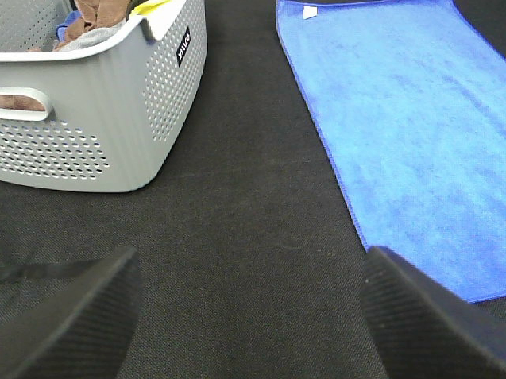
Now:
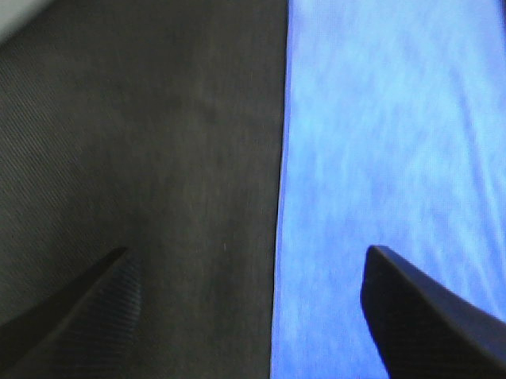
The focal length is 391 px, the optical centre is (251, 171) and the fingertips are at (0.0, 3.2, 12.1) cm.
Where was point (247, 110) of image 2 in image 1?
[300, 158]
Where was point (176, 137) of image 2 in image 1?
[263, 187]
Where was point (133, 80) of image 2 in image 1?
[229, 170]
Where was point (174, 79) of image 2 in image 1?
[250, 161]
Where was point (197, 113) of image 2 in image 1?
[270, 171]
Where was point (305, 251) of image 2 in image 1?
[379, 225]
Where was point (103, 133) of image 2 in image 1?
[222, 200]
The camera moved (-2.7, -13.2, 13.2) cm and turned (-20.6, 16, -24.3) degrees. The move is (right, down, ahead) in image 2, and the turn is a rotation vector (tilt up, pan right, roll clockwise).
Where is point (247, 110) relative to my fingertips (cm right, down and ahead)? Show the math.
Match in image 1: (300, 158)
Lens distortion: small
With the camera's turn undone = (300, 158) rotated by (20.6, -16, 24.3) degrees = (224, 12)
Shift in y = 12 - 110 = -98 px
Pixels from centre = 12 - 171 = -159 px
Depth = (focal length * move down - pixels from centre * move ahead) / shift = (391 * (-13.2) - (-159) * 13.2) / (-98) = (-5161.2 - (-2098.8)) / (-98) = -3062.4 / (-98) = 31.2 cm
Right of the camera = (x - centre x) * depth / focal length = (247 - 251) * 31.2 / 391 = -0.3 cm
Down from the camera = (y - centre y) * depth / focal length = (110 - 171) * 31.2 / 391 = -4.9 cm
From the fingertips = (right, down, depth) - fingertips = (-0.3, -4.9, 31.2) - (0.0, 3.2, 12.1) = (-0.3, -8.1, 19.1) cm
Between the fingers? no
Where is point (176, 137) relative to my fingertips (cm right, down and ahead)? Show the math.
Match in image 1: (263, 187)
Lens distortion: small
With the camera's turn undone = (263, 187) rotated by (20.6, -16, 24.3) degrees = (175, 23)
Shift in y = 23 - 137 = -114 px
Pixels from centre = 23 - 171 = -148 px
Depth = (focal length * move down - pixels from centre * move ahead) / shift = (391 * (-13.2) - (-148) * 13.2) / (-114) = (-5161.2 - (-1953.6)) / (-114) = -3207.6 / (-114) = 28.1 cm
Right of the camera = (x - centre x) * depth / focal length = (176 - 251) * 28.1 / 391 = -5.4 cm
Down from the camera = (y - centre y) * depth / focal length = (137 - 171) * 28.1 / 391 = -2.4 cm
From the fingertips = (right, down, depth) - fingertips = (-5.4, -2.4, 28.1) - (0.0, 3.2, 12.1) = (-5.4, -5.6, 16.0) cm
Between the fingers? no
